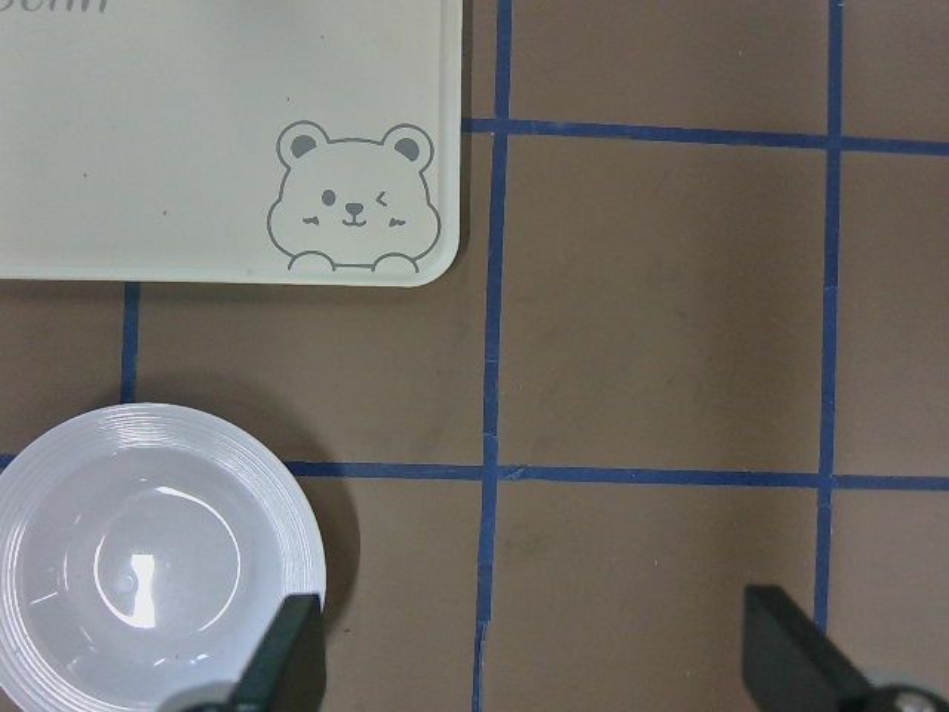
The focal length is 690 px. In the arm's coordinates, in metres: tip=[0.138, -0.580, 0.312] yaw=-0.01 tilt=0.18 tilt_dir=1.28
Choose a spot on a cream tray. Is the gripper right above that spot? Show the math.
Cream tray: pixel (150, 134)
Where the gripper would land: (474, 470)
Error right in the picture ≈ -0.213 m
Error up in the picture ≈ 0.231 m
Picture right, in the arm's axes = (cos(yaw), sin(yaw)) = (cos(-0.01), sin(-0.01)) = (1.000, -0.010)
Picture up, in the arm's axes = (-sin(yaw), cos(yaw)) = (0.010, 1.000)
Move = error right * picture right + error up * picture up = -0.213 * (1.000, -0.010) + 0.231 * (0.010, 1.000) = (-0.211, 0.233) m
Goal = tip + move = (0.138, -0.580) + (-0.211, 0.233) = (-0.073, -0.347) m
Length of the move = sqrt((-0.211)^2 + 0.233^2) = 0.314 m
Lined up (within 0.02 m)? 0.314 >= 0.02, so no
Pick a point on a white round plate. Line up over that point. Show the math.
White round plate: pixel (141, 555)
Where the gripper would land: (474, 470)
Error right in the picture ≈ -0.223 m
Error up in the picture ≈ -0.051 m
Picture right, in the arm's axes = (cos(yaw), sin(yaw)) = (cos(-0.01), sin(-0.01)) = (1.000, -0.010)
Picture up, in the arm's axes = (-sin(yaw), cos(yaw)) = (0.010, 1.000)
Move = error right * picture right + error up * picture up = -0.223 * (1.000, -0.010) + (-0.051) * (0.010, 1.000) = (-0.224, -0.049) m
Goal = tip + move = (0.138, -0.580) + (-0.224, -0.049) = (-0.086, -0.629) m
Length of the move = sqrt((-0.224)^2 + (-0.049)^2) = 0.229 m
Lined up before moving (within 0.02 m)? 0.229 >= 0.02, so no
